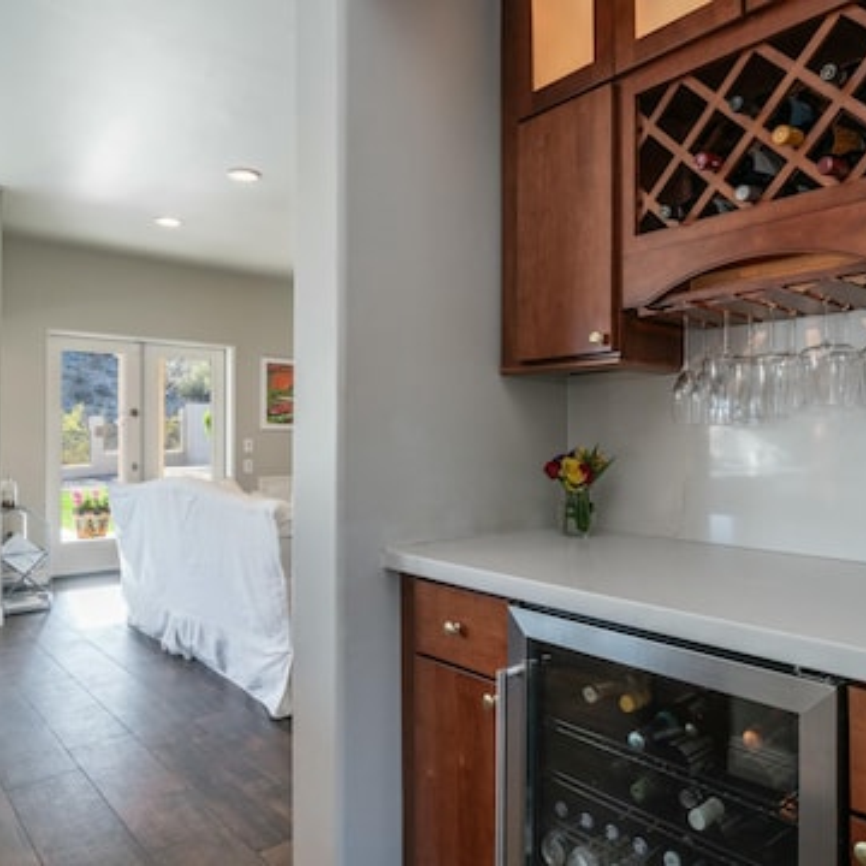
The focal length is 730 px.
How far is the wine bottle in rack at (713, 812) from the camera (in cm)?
116.8
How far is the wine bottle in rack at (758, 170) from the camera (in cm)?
143.4
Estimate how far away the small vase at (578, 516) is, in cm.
189.8
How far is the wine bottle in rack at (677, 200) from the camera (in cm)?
162.3
